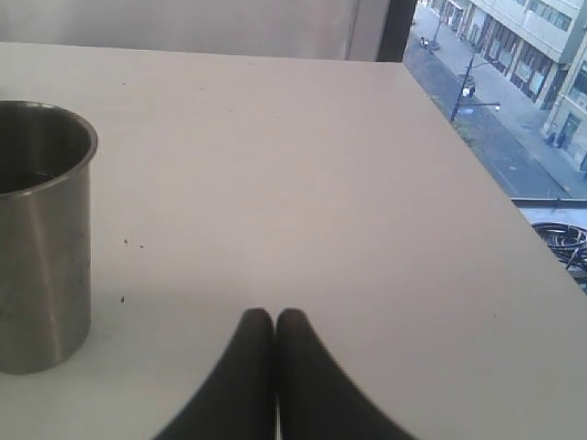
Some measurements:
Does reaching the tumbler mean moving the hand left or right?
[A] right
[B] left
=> B
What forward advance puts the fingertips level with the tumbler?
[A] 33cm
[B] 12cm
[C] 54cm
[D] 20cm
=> B
